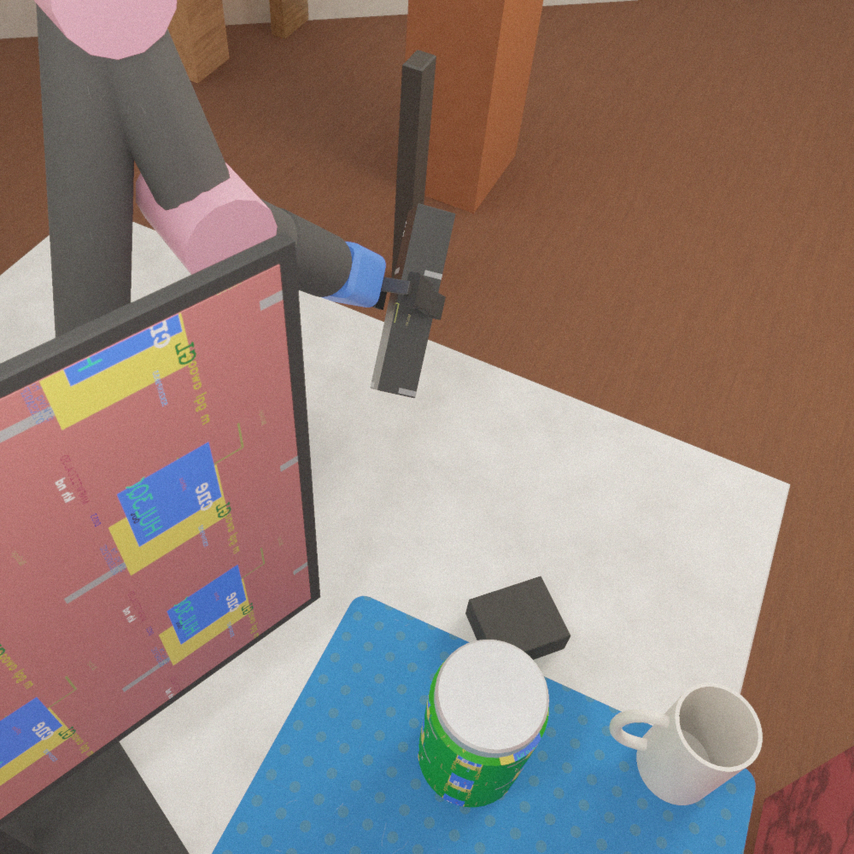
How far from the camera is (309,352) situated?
0.958 metres

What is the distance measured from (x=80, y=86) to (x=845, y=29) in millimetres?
3758

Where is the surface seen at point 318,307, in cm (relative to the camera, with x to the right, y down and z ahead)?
(-13.3, -14.7, 100.3)

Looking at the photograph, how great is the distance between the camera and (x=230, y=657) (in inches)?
22.96

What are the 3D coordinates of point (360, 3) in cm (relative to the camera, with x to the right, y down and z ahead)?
(-24.9, -159.4, 309.1)

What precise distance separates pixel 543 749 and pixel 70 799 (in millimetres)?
385

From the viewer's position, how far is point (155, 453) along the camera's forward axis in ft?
1.236

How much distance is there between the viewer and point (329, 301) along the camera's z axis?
1.010 metres

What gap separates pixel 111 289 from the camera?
55.4cm

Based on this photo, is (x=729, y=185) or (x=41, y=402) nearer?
(x=41, y=402)

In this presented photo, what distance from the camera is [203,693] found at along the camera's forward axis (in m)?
0.713

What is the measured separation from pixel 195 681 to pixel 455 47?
1.933 meters

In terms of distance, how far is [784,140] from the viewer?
111.45 inches

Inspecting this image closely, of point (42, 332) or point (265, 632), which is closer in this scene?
point (265, 632)

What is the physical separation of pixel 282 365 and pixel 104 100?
0.656 feet

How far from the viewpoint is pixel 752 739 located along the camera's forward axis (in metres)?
0.626

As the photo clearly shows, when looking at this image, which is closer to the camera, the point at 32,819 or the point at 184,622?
the point at 184,622
